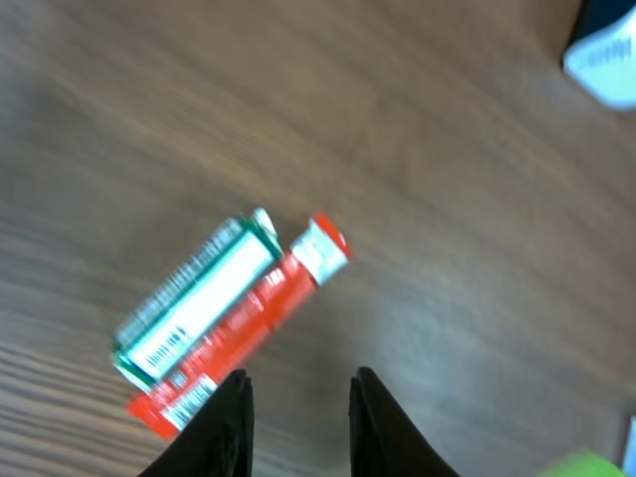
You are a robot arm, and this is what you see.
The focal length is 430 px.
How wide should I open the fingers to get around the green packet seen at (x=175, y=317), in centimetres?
approximately 3.4cm
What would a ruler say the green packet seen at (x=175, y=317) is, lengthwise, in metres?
approximately 0.100m
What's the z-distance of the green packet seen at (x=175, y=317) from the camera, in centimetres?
approximately 20.5cm
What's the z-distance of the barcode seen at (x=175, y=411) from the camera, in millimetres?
approximately 235mm
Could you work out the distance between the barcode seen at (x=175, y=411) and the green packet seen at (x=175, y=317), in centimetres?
approximately 6.6cm
